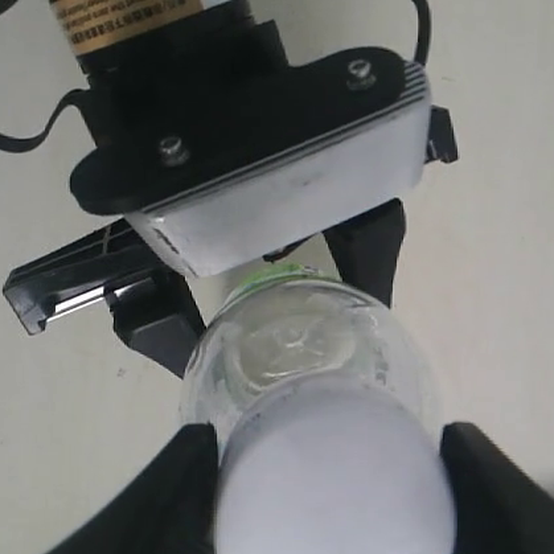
Would the label at pixel (94, 25) need a longer hook than the bottle at pixel (312, 384) to pull it in to the camera? -> Yes
With two side-by-side cameras at this spot, which would have the bigger pixel offset between views: the label at pixel (94, 25) or the bottle at pixel (312, 384)? -> The bottle
If y coordinates were measured upward from the bottom edge of the photo, which of the label at pixel (94, 25) or the bottle at pixel (312, 384) would have the smaller y? -> The bottle
To crop the bottle at pixel (312, 384) out of this picture while leaving the label at pixel (94, 25) in, which edge, right or left, should the crop come from? -> Right
Pulling the label at pixel (94, 25) toward the side edge of the photo it's farthest from: left or right? -> Right
